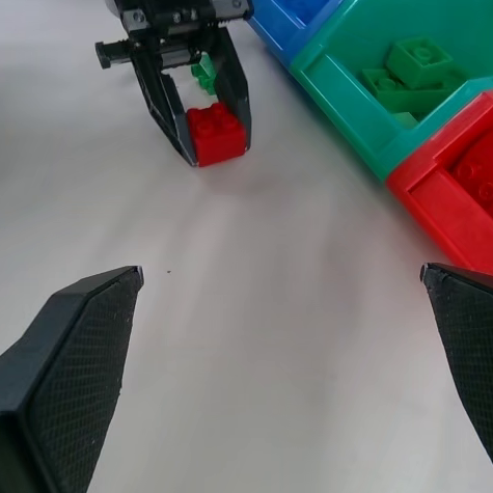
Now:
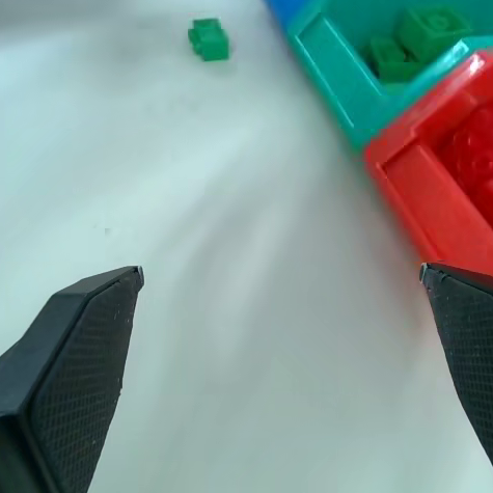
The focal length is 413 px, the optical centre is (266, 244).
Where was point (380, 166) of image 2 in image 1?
[407, 191]
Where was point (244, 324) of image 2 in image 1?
[312, 343]
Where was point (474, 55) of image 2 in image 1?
[481, 95]
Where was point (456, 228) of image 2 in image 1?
[482, 241]
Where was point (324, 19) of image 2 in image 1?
[326, 55]
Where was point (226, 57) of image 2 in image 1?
hidden
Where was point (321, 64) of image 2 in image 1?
[330, 97]
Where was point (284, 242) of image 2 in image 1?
[327, 264]
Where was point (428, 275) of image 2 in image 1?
on the gripper
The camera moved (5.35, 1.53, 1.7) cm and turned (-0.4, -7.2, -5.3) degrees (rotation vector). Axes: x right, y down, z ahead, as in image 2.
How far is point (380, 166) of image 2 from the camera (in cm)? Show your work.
In image 1: (407, 191)
Lens distortion: small
With the camera's turn undone = (407, 191) rotated by (0.4, 7.2, 5.3) degrees = (473, 202)
Parallax in x = 473 - 380 = 93 px
Pixels from centre = 473 - 266 = 207 px
Depth = (focal length * move right - pixels from centre * move ahead) / parallax = (413 * 5.35 - 207 * 1.7) / 93 = (2209.55 - 351.9) / 93 = 1857.65 / 93 = 20.0 cm
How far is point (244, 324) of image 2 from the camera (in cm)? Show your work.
In image 1: (312, 343)
Lens distortion: small
With the camera's turn undone = (312, 343) rotated by (0.4, 7.2, 5.3) degrees = (356, 348)
Parallax in x = 356 - 244 = 112 px
Pixels from centre = 356 - 266 = 90 px
Depth = (focal length * move right - pixels from centre * move ahead) / parallax = (413 * 5.35 - 90 * 1.7) / 112 = (2209.55 - 153) / 112 = 2056.55 / 112 = 18.4 cm
